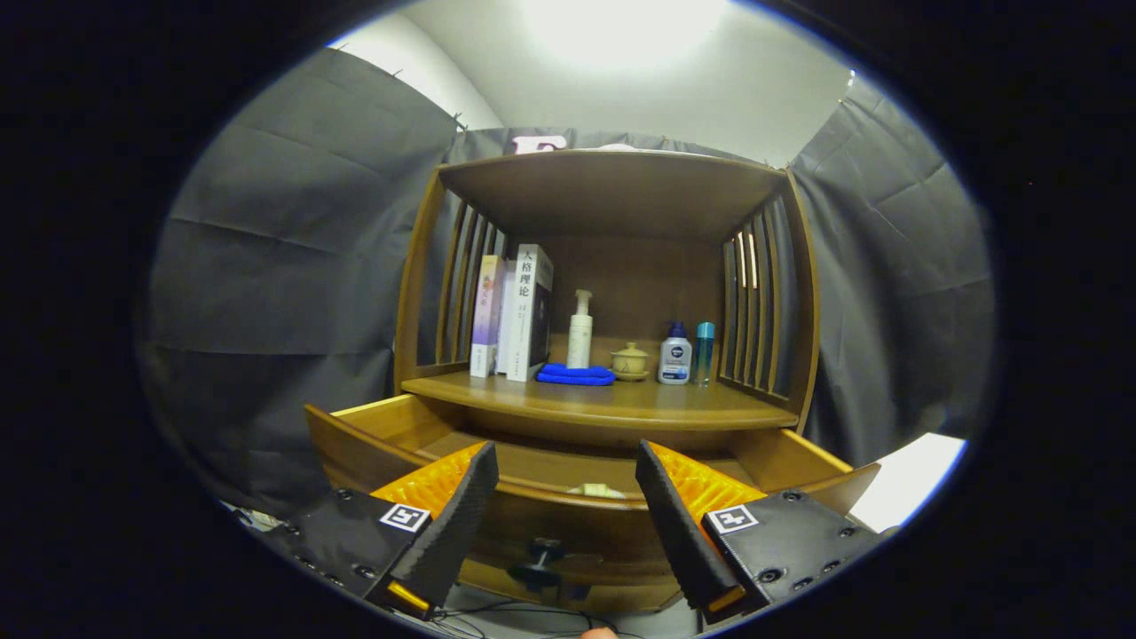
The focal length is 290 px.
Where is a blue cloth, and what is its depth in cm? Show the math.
Location: (593, 375)
Edges: (540, 372), (614, 378)
Size in the image = √((614 - 540)² + (378 - 372)²) = 74 px
Actual size ≈ 13.4 cm
Distance = focal length × actual size / size in the image = 290 × 13.4 / 74 = 52.5 cm
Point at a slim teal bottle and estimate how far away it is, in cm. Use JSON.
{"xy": [704, 343], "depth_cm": 55.1}
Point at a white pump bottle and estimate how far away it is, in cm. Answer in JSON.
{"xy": [581, 320], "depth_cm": 58.0}
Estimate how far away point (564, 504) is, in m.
0.149
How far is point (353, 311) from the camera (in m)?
0.728
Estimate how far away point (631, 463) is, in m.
0.379
